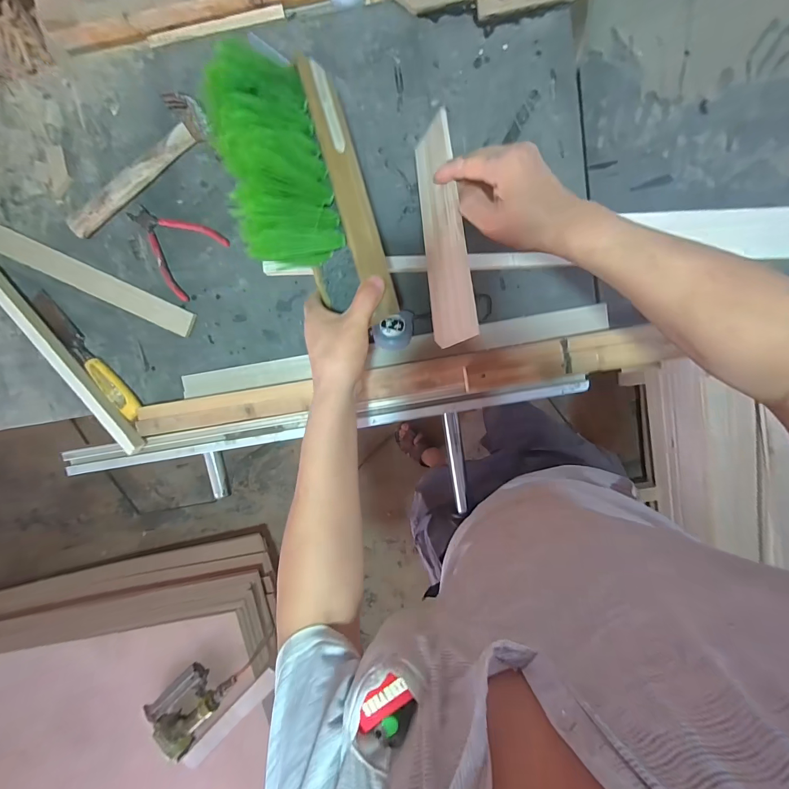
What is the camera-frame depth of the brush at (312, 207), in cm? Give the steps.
Edges: (219, 43), (389, 339)
Physical size parallel to the image plane ≈ 37.7 cm
Apparent size = √((389 - 219)² + (339 - 43)²) = 341 px
Focal length ≈ 360 px
Distance = focal length · physical size / apparent size = 360 · 37.7 / 341 = 39.8 cm
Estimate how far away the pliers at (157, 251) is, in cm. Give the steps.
Edges: (127, 213), (230, 244)
Physical size parallel to the image plane ≈ 16.2 cm
Apparent size = √((230 - 127)² + (244 - 213)²) = 108 px
Distance = focal length · physical size / apparent size = 360 · 16.2 / 108 = 54.0 cm
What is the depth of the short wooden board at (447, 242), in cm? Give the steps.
Edges: (427, 128), (458, 343)
Physical size parallel to the image plane ≈ 23.9 cm
Apparent size = √((458 - 427)² + (343 - 128)²) = 217 px
Distance = focal length · physical size / apparent size = 360 · 23.9 / 217 = 39.6 cm
